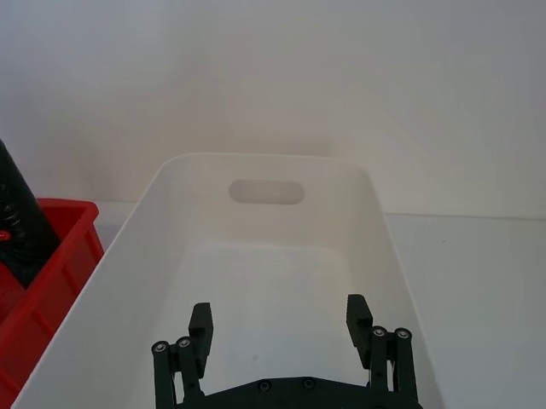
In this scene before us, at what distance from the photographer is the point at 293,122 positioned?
1.248 feet

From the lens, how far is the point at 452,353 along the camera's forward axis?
0.968 ft

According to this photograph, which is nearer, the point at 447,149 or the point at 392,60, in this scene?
the point at 392,60

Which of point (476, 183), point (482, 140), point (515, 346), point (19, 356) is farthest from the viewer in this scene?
point (476, 183)

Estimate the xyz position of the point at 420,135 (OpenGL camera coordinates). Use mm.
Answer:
(169, 80, -381)

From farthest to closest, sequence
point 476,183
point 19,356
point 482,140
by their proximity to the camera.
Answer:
point 476,183 > point 482,140 > point 19,356

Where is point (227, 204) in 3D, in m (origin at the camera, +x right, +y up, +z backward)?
(-0.048, 0.001, -0.363)

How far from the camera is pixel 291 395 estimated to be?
10.6 cm

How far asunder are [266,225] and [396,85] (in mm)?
203

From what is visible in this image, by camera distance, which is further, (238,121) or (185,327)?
(238,121)

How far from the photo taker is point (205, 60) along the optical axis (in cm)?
34.4

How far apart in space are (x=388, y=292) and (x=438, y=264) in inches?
7.03

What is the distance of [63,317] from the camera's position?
297mm

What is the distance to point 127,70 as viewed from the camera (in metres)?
0.353

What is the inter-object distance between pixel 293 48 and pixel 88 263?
11.73 inches

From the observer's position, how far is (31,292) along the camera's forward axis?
0.254 metres

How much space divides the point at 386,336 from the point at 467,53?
310 mm

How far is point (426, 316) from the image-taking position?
32.4 cm

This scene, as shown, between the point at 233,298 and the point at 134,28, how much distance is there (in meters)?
0.284

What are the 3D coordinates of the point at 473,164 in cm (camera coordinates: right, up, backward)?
(24.2, 4.8, -40.1)

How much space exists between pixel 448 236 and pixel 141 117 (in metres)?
0.396

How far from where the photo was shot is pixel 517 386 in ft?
0.898

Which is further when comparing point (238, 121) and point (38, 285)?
point (238, 121)
